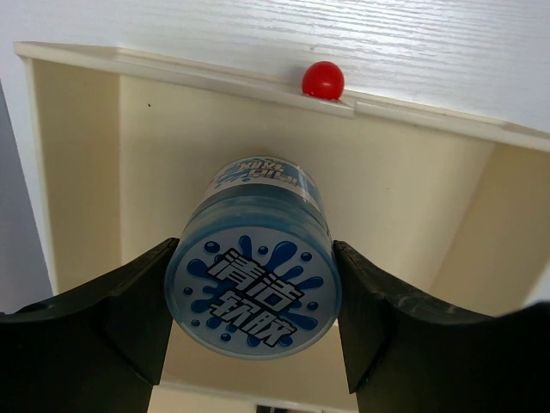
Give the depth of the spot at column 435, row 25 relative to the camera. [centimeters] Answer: The spot at column 435, row 25 sits about 17.0 cm away.
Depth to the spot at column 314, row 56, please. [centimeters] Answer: It's 17.9 cm away.
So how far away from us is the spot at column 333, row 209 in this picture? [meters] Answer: Around 0.213 m.
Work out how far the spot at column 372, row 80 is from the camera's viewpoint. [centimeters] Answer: Maybe 18.3 cm.
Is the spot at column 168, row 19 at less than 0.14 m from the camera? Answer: no
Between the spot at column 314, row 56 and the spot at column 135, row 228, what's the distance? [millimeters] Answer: roughly 155 mm
